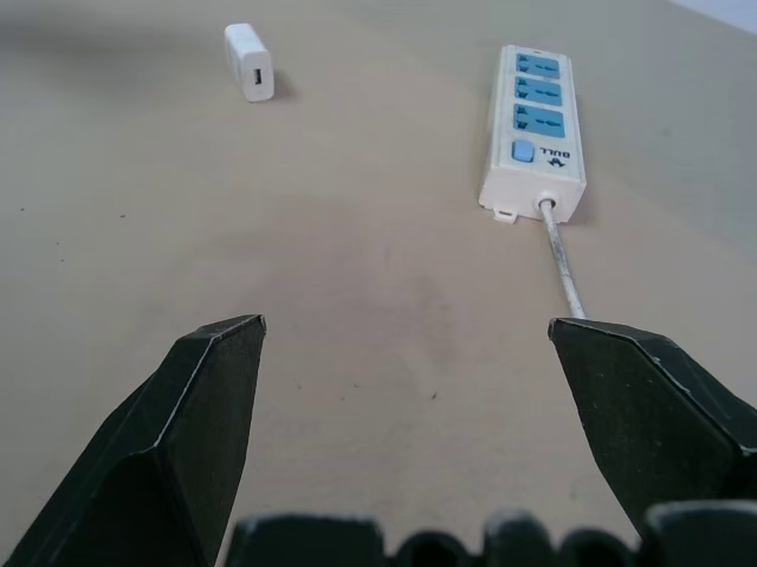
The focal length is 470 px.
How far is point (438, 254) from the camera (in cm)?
26.8
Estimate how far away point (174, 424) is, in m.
0.061
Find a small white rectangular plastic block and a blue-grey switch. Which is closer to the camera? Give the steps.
Small white rectangular plastic block: at (251, 64), depth ≈ 31.7 cm
Blue-grey switch: at (522, 147), depth ≈ 26.6 cm
Compare the depths: 26.6 < 31.7
Answer: blue-grey switch
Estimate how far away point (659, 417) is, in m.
0.069
